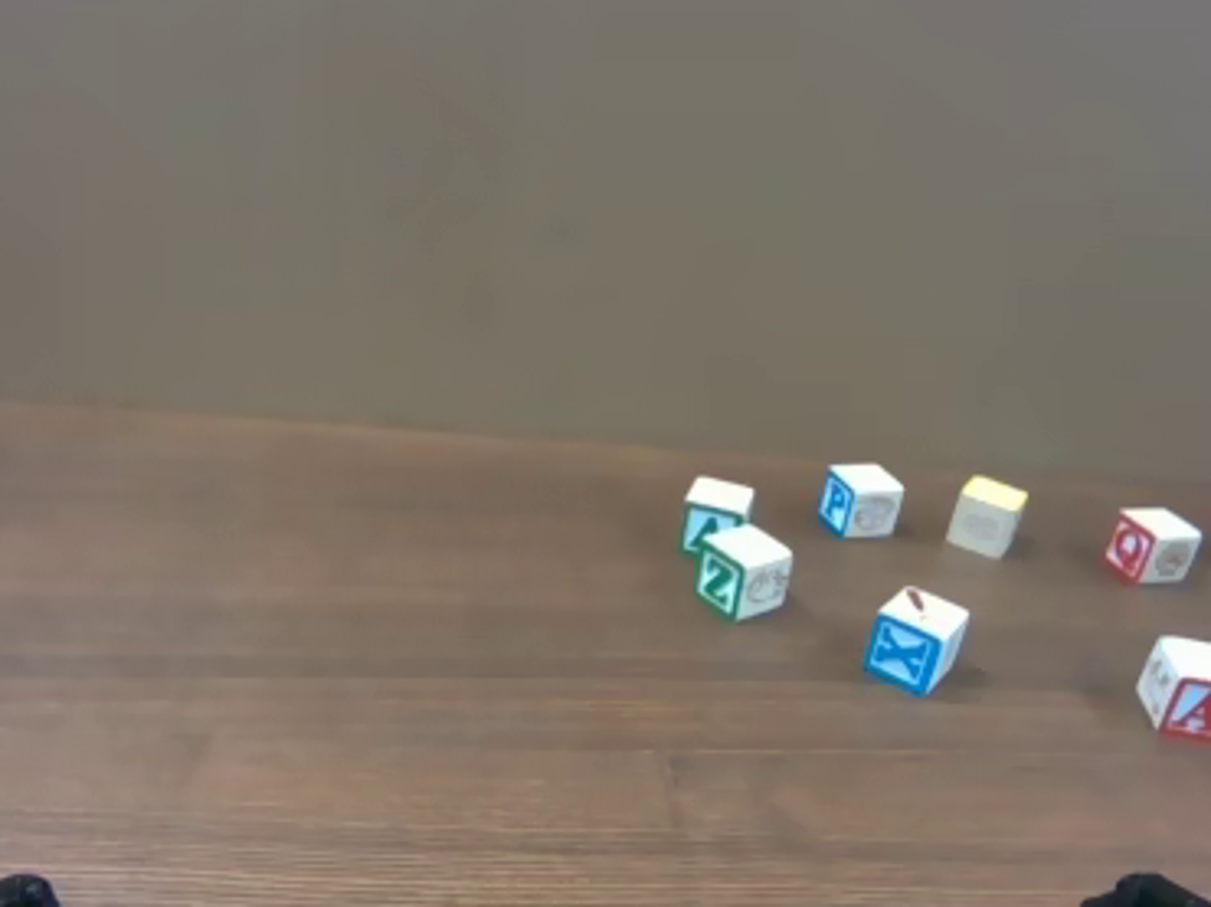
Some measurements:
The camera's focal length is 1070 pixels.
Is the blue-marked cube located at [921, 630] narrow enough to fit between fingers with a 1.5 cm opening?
nope
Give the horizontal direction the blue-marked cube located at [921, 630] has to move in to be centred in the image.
left
